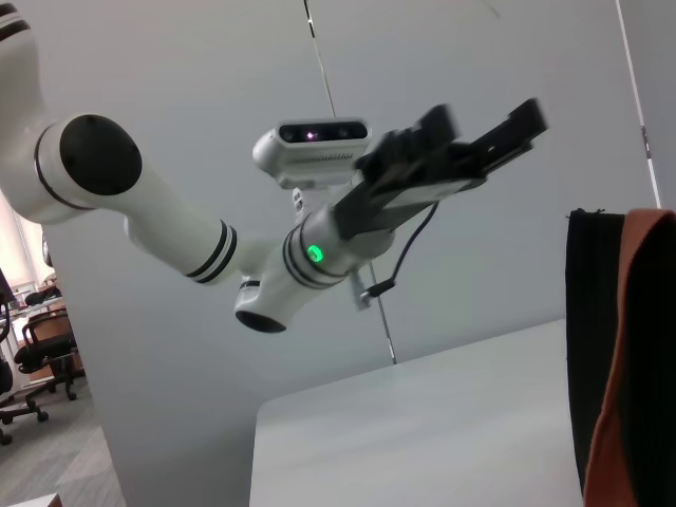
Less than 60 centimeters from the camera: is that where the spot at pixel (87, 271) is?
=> No.
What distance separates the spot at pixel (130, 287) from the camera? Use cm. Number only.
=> 82.1
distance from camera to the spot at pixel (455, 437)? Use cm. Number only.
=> 58.9
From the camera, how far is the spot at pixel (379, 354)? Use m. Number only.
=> 0.870
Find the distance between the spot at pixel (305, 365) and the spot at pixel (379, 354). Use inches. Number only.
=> 4.0
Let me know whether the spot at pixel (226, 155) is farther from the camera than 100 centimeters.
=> No.
